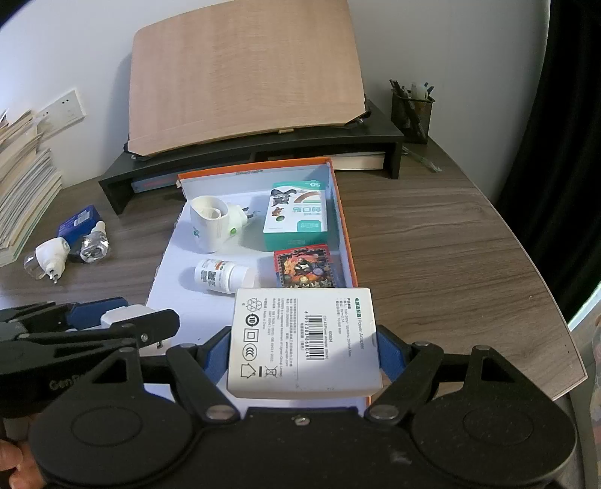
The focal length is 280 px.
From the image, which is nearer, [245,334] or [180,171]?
[245,334]

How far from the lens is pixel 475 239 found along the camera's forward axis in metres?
0.319

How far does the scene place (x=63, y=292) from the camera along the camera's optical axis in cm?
31.1

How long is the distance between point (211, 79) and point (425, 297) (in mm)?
431

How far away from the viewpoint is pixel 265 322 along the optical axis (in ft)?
0.428

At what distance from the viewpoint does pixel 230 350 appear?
0.396 feet

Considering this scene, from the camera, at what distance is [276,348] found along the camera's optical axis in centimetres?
12.3

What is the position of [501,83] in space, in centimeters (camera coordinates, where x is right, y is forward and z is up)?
(49.1, 44.6, 44.2)

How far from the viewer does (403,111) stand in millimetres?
472

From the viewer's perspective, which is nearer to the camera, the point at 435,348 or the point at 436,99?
the point at 435,348

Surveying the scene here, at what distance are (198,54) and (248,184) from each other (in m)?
0.250

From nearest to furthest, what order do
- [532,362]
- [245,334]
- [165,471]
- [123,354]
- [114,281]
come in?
[165,471] → [123,354] → [245,334] → [532,362] → [114,281]

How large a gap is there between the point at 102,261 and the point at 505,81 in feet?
3.026

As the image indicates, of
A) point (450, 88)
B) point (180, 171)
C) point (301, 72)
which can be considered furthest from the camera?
point (450, 88)

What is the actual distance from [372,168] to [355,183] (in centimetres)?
5.0

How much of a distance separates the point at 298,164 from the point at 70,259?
0.400 metres

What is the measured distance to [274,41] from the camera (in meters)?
0.341

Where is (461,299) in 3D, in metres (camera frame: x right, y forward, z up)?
(0.170, 0.264, -0.039)

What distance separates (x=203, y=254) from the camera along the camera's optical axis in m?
0.331

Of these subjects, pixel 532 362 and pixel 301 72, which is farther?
pixel 301 72

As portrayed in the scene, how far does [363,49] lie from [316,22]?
0.460 ft

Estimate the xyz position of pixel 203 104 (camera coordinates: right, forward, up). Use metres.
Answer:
(-0.152, 0.365, 0.247)

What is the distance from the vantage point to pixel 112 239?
378mm
